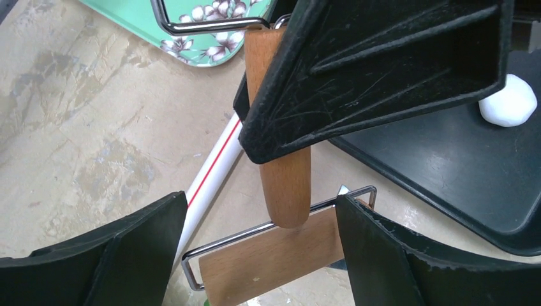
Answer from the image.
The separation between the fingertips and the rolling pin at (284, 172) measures 5 cm.
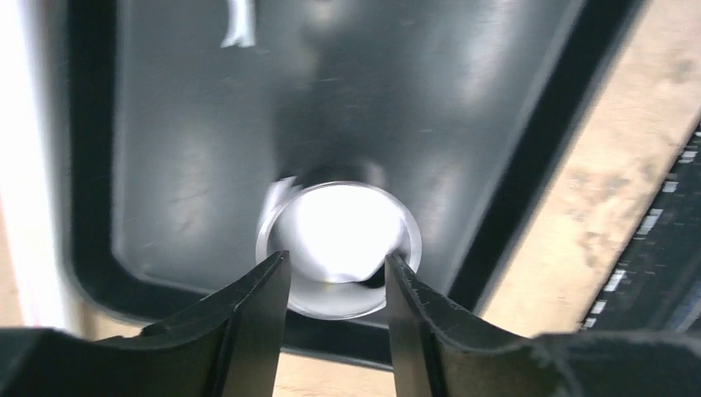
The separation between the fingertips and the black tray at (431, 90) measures 10 cm.
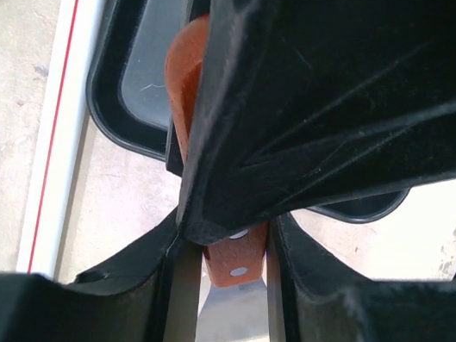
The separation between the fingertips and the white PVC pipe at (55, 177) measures 16 cm.
